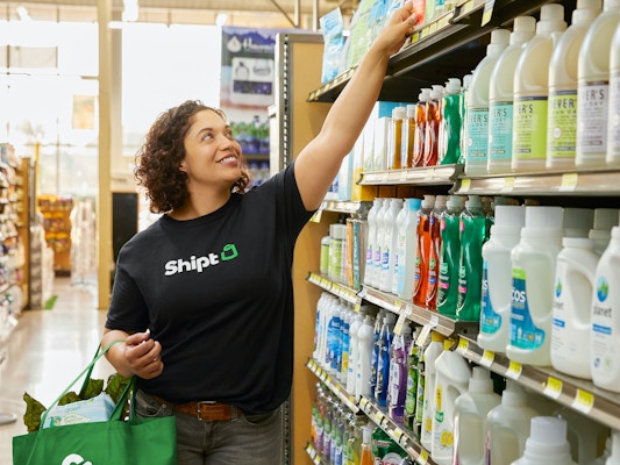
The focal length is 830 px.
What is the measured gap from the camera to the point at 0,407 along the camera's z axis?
705 cm

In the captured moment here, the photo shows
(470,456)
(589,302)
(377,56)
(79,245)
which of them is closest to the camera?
(589,302)

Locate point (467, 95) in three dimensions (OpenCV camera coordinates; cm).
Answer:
(45, -40, 238)

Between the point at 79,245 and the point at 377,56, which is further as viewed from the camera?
the point at 79,245

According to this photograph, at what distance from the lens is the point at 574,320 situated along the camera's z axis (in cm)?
172

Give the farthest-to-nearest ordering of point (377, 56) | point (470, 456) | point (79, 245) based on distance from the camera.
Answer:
1. point (79, 245)
2. point (377, 56)
3. point (470, 456)

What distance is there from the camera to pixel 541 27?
1907 mm

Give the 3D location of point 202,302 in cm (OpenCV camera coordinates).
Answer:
(-34, 22, 261)

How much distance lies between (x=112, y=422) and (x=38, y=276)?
11825 mm

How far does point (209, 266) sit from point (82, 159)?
66.0 ft

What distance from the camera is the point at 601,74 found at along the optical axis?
162 cm

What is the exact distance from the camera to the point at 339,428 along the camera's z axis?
157 inches

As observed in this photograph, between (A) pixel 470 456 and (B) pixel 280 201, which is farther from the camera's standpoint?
(B) pixel 280 201

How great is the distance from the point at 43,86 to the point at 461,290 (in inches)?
680

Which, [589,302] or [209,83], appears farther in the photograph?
[209,83]

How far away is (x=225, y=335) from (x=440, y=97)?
1.06 meters

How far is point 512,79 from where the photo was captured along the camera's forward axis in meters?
2.00

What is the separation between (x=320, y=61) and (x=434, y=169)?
2.30 metres

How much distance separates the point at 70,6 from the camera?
16578 millimetres

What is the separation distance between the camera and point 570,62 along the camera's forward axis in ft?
5.73

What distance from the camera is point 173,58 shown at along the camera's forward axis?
1697 cm

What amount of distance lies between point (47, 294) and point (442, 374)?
43.7ft

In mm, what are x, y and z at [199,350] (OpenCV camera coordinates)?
(-353, 378, 2655)
